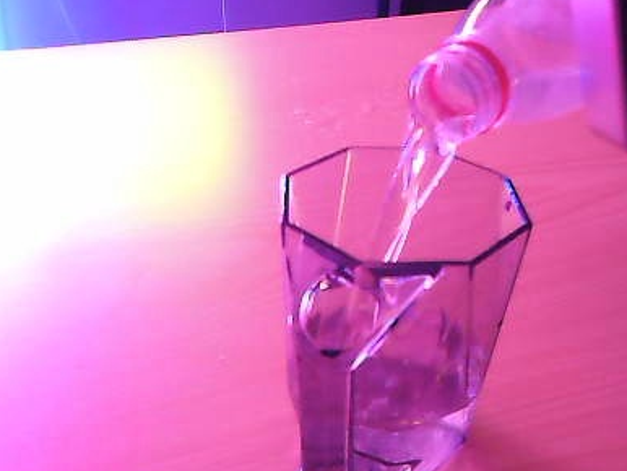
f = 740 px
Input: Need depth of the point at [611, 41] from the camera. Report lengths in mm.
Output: 213 millimeters
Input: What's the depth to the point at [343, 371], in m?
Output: 0.189 meters
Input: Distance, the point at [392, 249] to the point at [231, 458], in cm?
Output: 9.9 centimeters
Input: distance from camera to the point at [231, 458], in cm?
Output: 27.5 centimeters
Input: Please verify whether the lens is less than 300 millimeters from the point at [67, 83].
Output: Nope
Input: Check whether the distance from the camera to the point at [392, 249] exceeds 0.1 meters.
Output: Yep
